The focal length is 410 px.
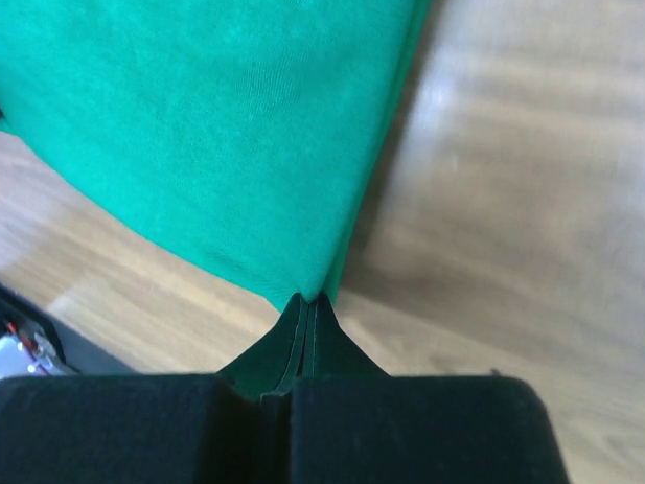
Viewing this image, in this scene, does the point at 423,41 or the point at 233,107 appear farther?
the point at 233,107

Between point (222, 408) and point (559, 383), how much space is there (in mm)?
128

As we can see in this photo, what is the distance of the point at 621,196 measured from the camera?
0.091 meters

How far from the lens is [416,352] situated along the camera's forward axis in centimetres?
15.5

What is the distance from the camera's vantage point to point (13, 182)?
0.839ft

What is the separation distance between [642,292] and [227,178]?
4.95 inches

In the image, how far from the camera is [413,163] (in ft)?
0.370

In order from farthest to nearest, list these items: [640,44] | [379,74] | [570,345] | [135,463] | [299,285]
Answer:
[299,285] > [570,345] > [379,74] > [640,44] > [135,463]

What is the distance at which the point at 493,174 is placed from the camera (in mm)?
103

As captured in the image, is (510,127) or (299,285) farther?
(299,285)

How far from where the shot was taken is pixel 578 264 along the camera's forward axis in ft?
0.344

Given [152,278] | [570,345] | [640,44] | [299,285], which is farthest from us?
[152,278]

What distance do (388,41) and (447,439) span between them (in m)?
0.088

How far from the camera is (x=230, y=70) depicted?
11.9 centimetres

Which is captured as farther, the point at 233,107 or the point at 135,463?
the point at 233,107

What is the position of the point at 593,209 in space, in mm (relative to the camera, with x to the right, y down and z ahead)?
(64, -8, 96)

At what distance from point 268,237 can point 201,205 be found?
31mm

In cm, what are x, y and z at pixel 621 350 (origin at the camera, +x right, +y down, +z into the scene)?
(8.4, 3.0, 11.2)

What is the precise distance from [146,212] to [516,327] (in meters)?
0.151

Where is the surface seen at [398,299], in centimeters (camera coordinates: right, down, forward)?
(2.7, 2.0, 14.4)

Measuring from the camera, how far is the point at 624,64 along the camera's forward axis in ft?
0.258

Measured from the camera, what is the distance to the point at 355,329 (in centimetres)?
16.6

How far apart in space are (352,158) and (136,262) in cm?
16.7
